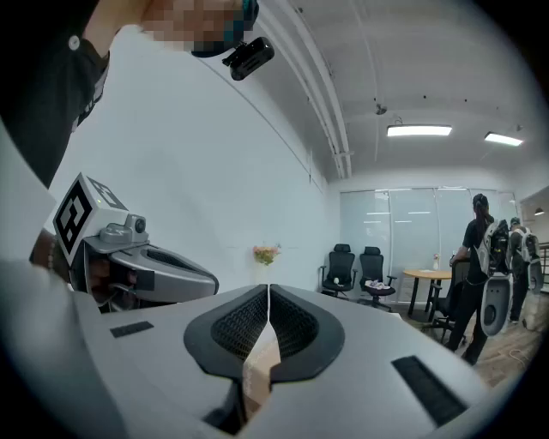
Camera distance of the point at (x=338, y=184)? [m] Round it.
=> It's 2.77 meters away.
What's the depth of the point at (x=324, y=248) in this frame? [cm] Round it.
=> Maybe 253 centimeters.
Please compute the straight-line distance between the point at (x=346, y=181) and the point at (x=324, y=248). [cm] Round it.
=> 161 centimeters
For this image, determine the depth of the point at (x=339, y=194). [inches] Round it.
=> The point at (x=339, y=194) sits about 107 inches away.
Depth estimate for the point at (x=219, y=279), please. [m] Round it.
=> About 0.65 meters from the camera.
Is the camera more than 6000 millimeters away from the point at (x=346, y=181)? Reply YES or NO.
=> NO
